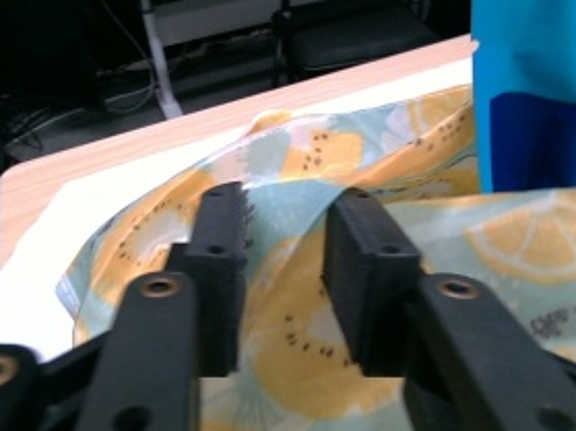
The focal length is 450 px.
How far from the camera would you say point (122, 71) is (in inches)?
77.58

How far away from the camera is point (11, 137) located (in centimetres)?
164.7

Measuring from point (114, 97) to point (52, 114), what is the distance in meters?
0.259

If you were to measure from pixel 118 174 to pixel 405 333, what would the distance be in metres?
0.402

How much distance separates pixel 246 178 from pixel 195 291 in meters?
0.055

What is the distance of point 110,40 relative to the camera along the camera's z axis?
1.832 metres

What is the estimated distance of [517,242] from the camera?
11.8cm

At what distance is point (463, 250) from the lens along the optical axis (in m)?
0.117

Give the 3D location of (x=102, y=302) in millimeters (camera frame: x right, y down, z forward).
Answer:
(-51, 24, 119)

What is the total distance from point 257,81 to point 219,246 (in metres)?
1.950

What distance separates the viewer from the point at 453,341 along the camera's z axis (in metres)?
0.063

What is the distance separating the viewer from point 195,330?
0.063 metres

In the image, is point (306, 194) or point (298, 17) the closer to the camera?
point (306, 194)

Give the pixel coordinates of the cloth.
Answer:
(544, 244)

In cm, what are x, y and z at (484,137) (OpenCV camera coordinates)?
(4.6, -1.9, 10.9)

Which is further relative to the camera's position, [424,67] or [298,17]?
[298,17]

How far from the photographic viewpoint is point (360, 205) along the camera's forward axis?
0.100m
